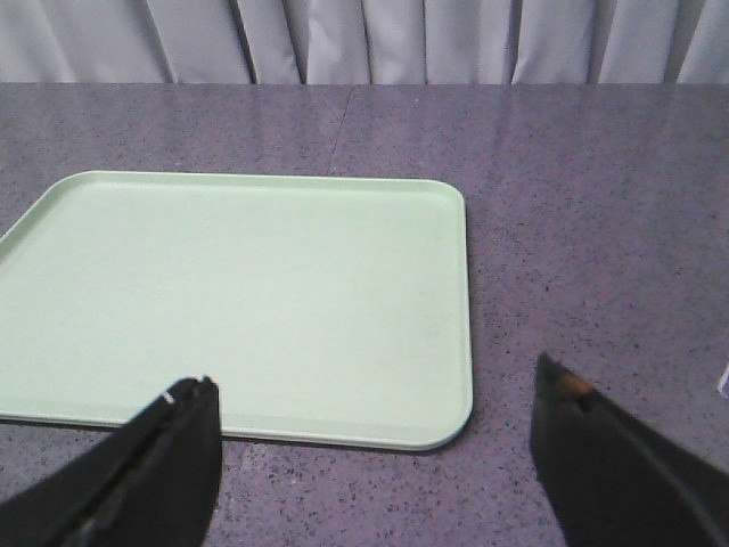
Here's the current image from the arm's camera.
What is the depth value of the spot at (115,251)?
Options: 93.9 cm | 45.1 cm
45.1 cm

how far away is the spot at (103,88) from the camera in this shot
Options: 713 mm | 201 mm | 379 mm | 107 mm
713 mm

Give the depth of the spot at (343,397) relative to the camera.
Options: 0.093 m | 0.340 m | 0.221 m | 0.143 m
0.340 m

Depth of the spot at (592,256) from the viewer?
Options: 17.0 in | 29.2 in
17.0 in

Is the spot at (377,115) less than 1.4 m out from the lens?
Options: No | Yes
Yes

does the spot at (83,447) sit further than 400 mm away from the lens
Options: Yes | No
No

